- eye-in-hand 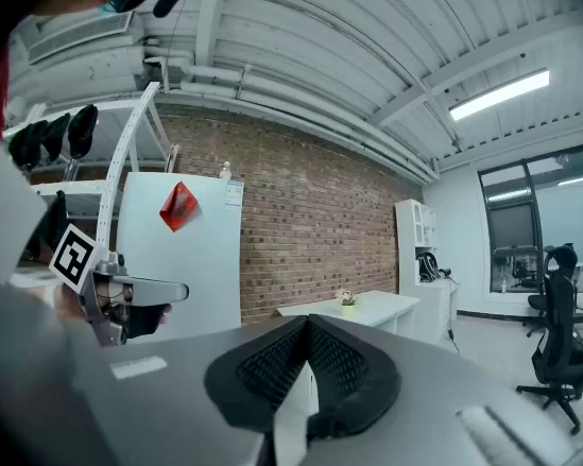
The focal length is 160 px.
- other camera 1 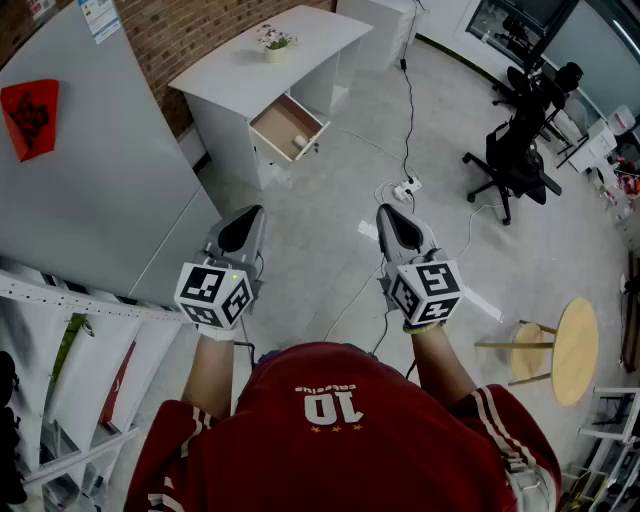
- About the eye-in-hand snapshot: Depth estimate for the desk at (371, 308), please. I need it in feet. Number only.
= 3.8
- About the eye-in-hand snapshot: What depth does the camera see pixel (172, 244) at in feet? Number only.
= 1.8
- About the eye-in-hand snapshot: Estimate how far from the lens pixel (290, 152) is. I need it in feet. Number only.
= 4.9
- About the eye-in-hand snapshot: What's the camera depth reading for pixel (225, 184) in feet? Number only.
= 2.1
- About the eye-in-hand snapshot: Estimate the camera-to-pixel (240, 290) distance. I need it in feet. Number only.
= 3.9
